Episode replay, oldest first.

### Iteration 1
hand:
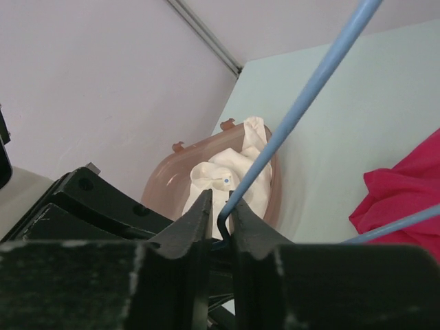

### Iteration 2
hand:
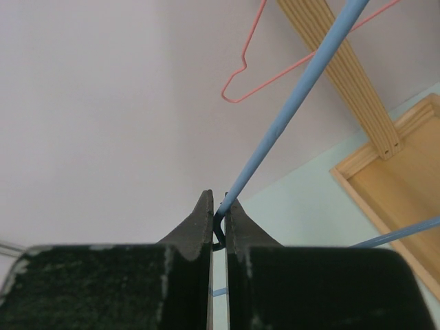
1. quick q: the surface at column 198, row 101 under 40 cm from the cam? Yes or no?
no
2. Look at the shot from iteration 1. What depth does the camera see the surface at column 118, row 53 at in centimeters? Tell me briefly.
71.7 cm, roughly.
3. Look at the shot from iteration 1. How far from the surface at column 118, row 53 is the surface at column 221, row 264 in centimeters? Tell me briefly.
Estimated: 73.5 cm.
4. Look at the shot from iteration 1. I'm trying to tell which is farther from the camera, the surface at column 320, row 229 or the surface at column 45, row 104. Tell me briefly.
The surface at column 45, row 104, it's more distant.
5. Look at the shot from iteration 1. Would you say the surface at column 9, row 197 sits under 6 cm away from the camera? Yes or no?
no
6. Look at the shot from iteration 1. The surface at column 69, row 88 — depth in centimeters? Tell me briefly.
Looks like 65.1 cm.
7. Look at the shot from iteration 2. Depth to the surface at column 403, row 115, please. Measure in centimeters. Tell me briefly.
Approximately 51.1 cm.
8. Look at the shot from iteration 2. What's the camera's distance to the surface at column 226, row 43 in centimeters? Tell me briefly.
Estimated at 45.5 cm.
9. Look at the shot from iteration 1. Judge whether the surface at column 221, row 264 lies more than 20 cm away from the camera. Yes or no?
no
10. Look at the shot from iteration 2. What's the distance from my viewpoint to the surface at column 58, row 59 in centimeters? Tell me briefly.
Estimated at 44.3 cm.
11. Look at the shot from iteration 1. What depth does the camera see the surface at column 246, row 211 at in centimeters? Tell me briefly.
10.9 cm from the camera.
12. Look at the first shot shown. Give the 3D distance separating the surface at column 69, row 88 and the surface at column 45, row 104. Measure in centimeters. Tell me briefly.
Roughly 6.8 cm in a straight line.
